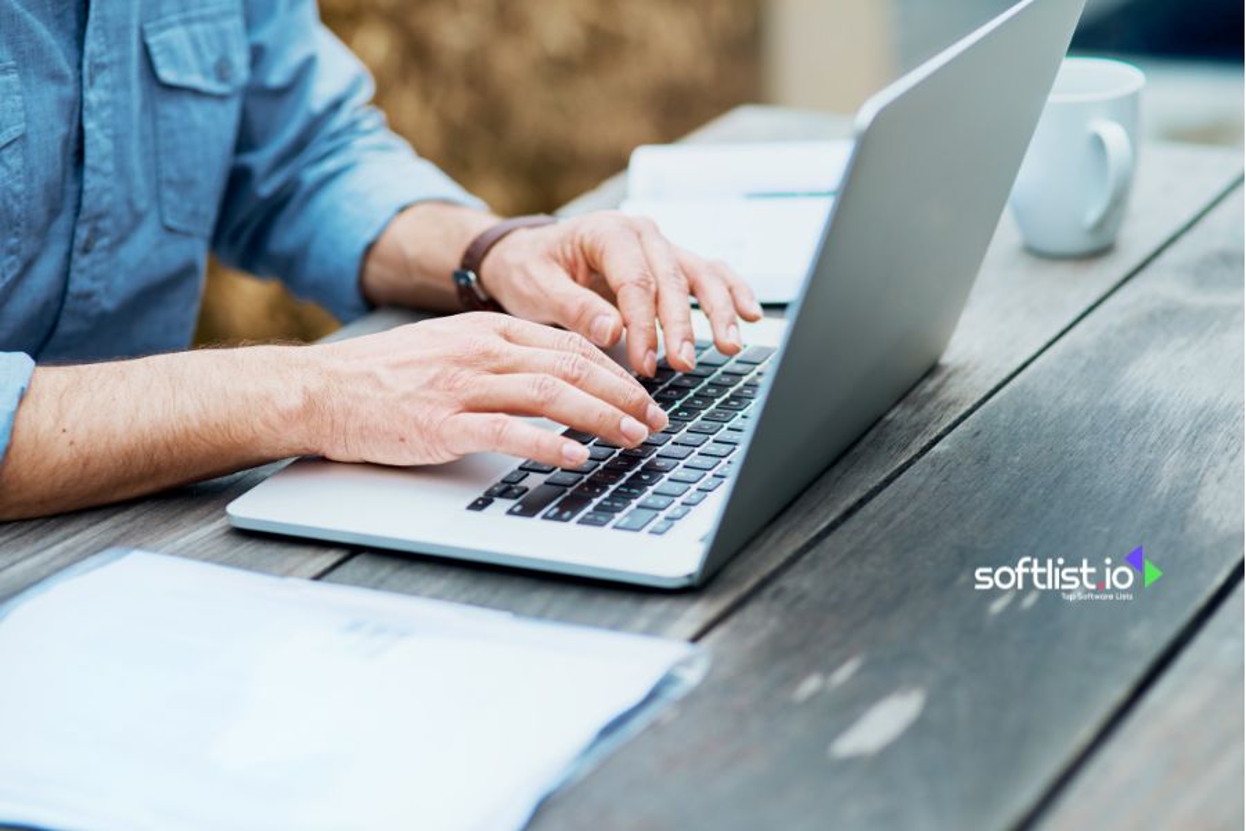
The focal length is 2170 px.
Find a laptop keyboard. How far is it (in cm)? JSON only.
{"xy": [652, 463], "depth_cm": 110.5}
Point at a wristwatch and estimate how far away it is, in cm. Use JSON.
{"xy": [478, 255], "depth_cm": 137.0}
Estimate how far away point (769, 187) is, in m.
1.458
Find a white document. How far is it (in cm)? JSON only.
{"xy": [741, 202], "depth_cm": 144.0}
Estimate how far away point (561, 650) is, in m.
0.985
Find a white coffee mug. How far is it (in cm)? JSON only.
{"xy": [1080, 159], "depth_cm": 134.3}
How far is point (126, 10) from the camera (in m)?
1.364
